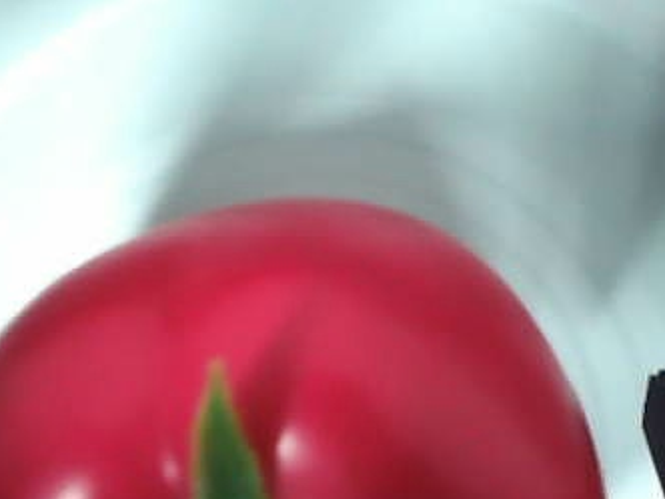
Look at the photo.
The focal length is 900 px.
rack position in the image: rack not found
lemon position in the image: not in frame
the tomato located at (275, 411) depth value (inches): 3
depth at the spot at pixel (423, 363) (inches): 3
